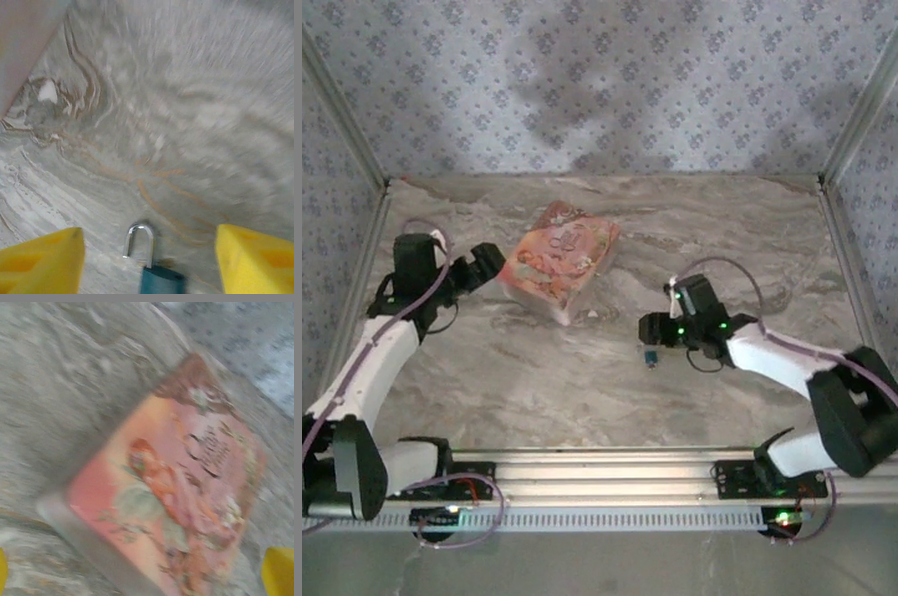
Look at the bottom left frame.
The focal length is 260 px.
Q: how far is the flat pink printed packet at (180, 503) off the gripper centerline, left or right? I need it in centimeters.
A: right 4.6
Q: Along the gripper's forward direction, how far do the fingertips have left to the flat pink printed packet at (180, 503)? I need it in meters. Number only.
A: 0.131
